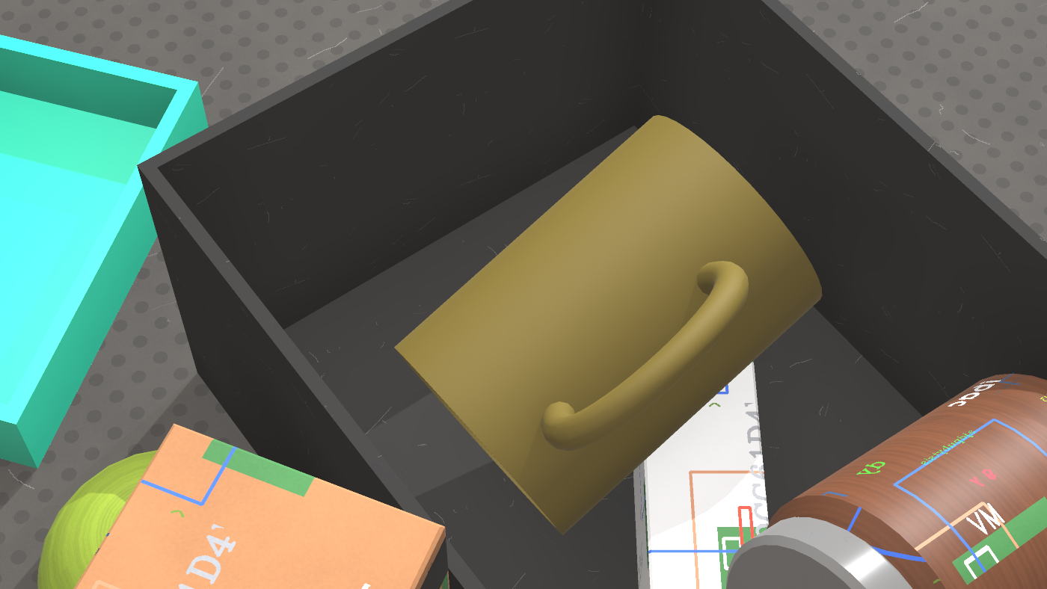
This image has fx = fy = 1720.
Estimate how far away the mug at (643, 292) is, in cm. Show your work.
Physical size ≈ 11.1 cm
Endpoints: (477, 442), (756, 191)
Apparent size = sqrt((756 - 477)^2 + (442 - 191)^2) = 375 px
Distance = focal length * physical size / apparent size = 1720 * 11.1 / 375 = 50.9 cm
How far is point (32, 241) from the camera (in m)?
0.642
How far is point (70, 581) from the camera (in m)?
0.498
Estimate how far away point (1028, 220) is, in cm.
65.4
